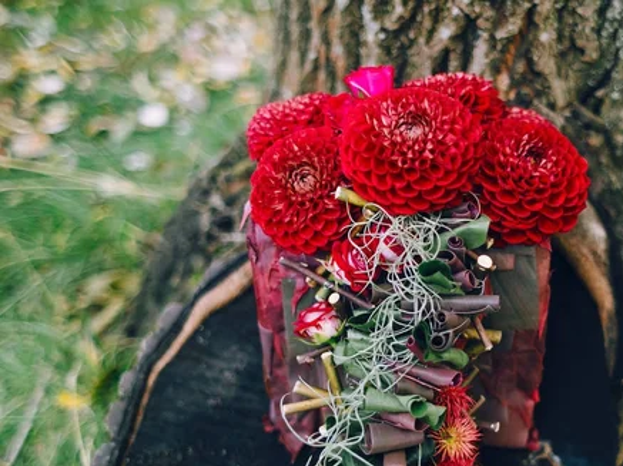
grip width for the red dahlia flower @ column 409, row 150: 9.8 cm
